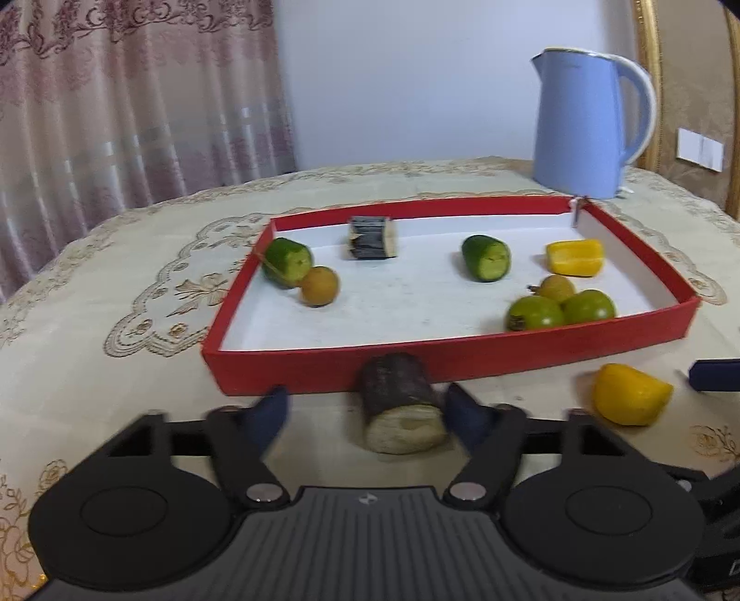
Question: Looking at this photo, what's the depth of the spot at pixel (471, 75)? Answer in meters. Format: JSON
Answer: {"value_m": 0.907}

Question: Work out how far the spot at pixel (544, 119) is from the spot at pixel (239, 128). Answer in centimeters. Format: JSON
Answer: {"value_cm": 104.0}

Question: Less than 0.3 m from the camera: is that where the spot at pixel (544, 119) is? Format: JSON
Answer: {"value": false}

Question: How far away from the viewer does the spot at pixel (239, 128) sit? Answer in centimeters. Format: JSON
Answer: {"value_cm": 106.8}

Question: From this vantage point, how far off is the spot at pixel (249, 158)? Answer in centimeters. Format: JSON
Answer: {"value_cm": 114.6}

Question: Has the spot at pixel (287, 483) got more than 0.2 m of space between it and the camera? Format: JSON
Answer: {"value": false}

